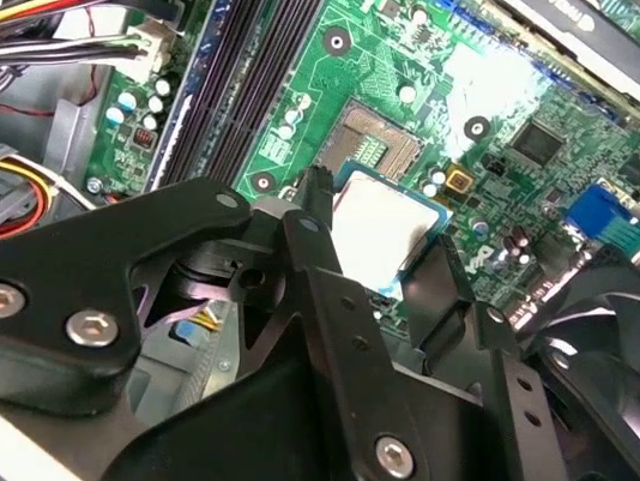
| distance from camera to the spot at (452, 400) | 8.8cm |
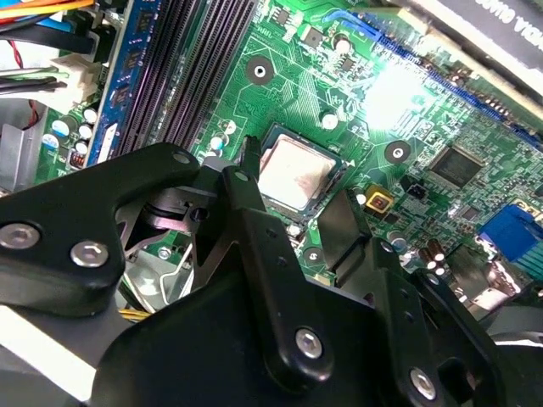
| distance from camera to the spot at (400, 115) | 15.4cm |
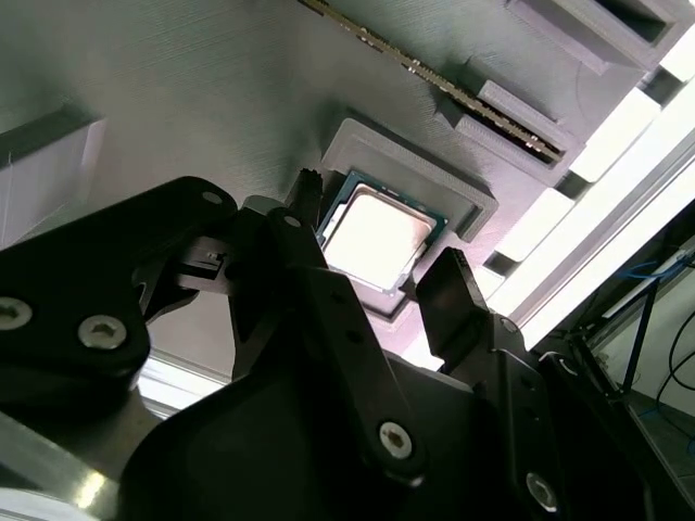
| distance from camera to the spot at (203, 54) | 12.8cm |
